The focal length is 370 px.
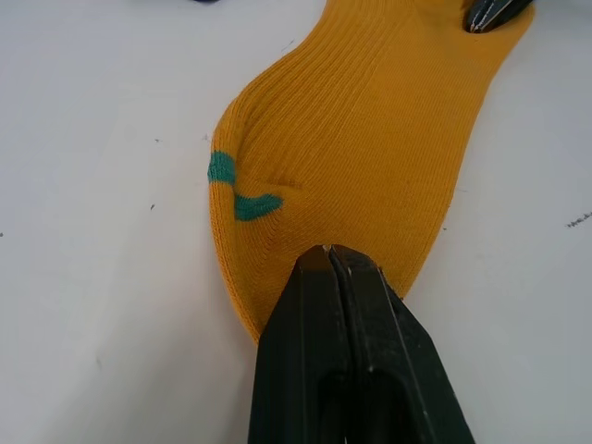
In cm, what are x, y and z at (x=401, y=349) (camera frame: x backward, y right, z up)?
(-5.9, 1.8, -2.1)

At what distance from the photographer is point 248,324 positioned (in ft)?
0.28

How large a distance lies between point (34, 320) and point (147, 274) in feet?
0.10

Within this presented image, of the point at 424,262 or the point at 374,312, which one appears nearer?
the point at 374,312

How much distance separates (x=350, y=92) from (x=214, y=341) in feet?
0.31

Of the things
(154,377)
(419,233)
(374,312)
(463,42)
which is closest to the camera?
(374,312)

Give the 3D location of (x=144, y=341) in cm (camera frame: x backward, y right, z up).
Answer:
(-8.9, -3.7, -3.0)

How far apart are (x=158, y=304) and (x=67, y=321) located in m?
0.02

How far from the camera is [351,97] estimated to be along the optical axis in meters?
0.13

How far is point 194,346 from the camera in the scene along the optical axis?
88mm

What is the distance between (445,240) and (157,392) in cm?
8.5

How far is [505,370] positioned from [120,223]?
109 mm

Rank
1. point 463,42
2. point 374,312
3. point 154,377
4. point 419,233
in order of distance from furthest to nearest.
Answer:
point 463,42
point 419,233
point 154,377
point 374,312

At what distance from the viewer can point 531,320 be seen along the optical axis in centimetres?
9.4

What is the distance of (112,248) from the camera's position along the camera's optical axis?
4.01 inches

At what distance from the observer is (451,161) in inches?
4.67

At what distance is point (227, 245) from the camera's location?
9.4 cm

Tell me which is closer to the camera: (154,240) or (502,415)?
(502,415)

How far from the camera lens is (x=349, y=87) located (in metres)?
0.13

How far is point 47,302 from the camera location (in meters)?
0.09

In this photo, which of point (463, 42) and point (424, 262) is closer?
point (424, 262)

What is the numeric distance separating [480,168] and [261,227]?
74 mm

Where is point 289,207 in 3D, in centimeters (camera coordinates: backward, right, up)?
(-10.4, -0.2, 0.4)
